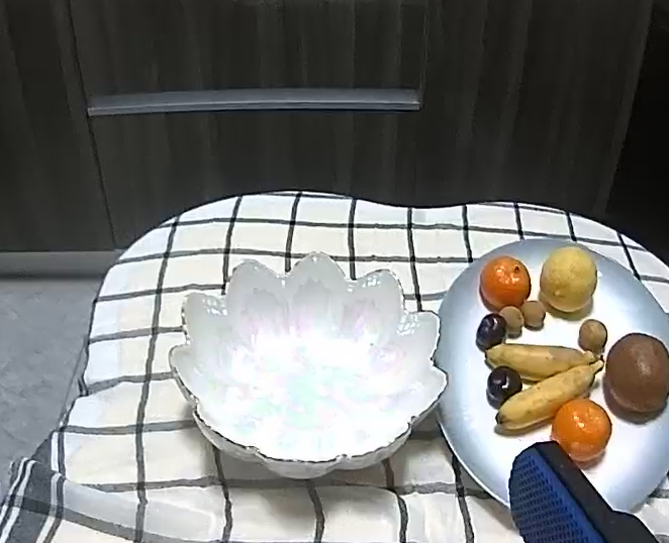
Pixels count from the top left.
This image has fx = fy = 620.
[INFO] measured depth of the spot at (497, 87) (mm): 1040
[INFO] measured depth of the spot at (21, 205) (mm): 1136
[INFO] measured depth of the spot at (64, 287) (mm): 1267
